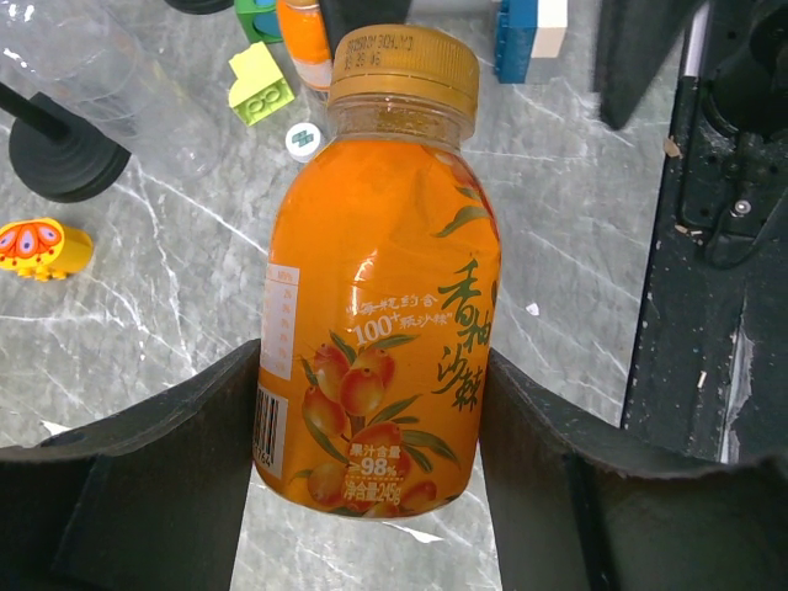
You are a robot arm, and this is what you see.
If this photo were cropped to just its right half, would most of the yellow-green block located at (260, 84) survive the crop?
no
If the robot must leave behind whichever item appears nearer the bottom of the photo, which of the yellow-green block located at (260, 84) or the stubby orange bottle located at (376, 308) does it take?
the yellow-green block
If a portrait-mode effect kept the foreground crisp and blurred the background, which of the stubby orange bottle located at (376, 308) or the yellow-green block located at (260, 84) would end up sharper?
the stubby orange bottle
